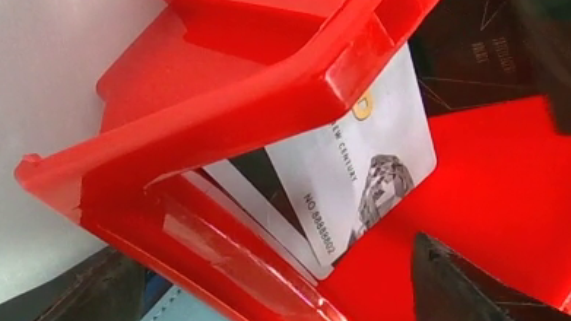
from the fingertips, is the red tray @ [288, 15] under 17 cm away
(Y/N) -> Y
